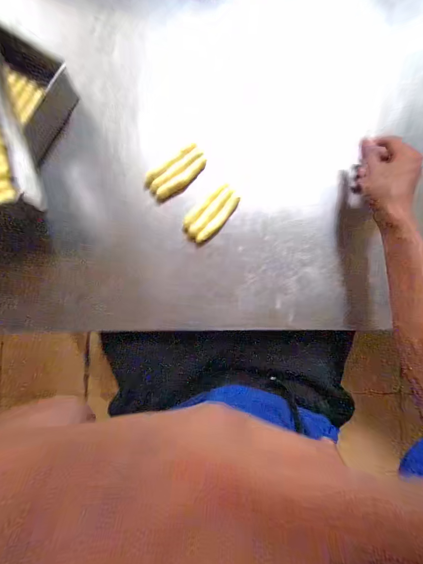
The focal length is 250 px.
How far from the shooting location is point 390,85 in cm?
48.5

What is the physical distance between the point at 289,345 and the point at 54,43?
24.22 inches

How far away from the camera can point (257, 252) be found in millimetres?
419

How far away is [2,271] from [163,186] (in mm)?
263

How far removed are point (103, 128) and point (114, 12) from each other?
0.712ft

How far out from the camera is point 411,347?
316mm

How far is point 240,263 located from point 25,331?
362 mm

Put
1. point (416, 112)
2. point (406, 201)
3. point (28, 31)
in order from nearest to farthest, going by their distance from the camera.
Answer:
1. point (406, 201)
2. point (28, 31)
3. point (416, 112)

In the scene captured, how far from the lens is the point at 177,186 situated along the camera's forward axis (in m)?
0.405

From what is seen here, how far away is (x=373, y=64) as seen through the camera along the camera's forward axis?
0.515 meters

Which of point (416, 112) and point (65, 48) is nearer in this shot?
point (65, 48)

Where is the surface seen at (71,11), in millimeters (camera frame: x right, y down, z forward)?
(-235, -453, 414)

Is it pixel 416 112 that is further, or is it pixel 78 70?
pixel 416 112

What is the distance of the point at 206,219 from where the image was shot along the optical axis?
15.73 inches

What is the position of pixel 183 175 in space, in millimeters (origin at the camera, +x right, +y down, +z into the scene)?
(-45, -174, 403)

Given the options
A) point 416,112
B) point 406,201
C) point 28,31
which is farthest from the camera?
point 416,112

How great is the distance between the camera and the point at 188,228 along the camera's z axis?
39.5 cm

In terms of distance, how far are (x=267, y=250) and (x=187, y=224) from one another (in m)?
0.141

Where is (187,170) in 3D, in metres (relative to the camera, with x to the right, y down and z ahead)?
(-0.039, -0.182, 0.404)

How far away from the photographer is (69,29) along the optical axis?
0.407m

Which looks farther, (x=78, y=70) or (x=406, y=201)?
(x=78, y=70)

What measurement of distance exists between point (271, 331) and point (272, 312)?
0.032m

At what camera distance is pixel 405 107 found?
46.6 centimetres
